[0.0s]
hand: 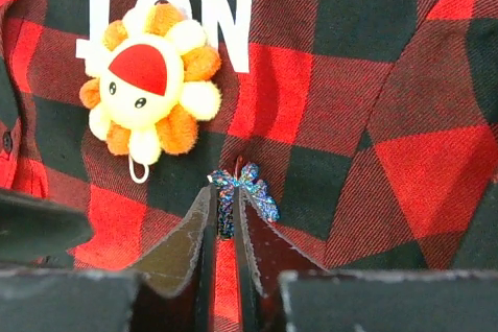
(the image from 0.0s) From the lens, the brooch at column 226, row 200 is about 6 in away.
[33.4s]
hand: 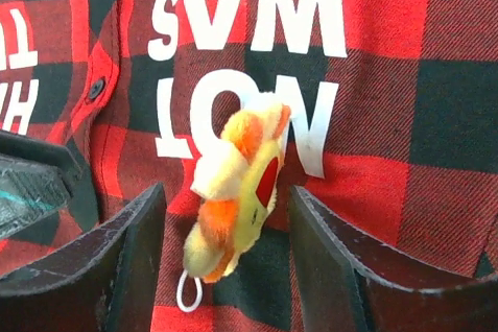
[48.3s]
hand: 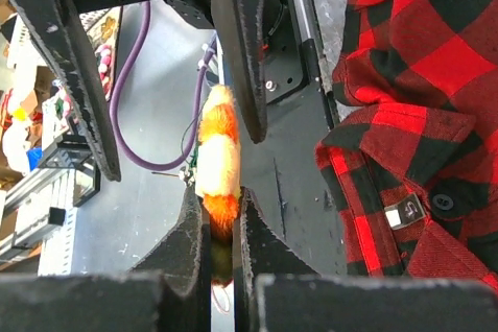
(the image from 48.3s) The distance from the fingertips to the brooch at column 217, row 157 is 1 in.
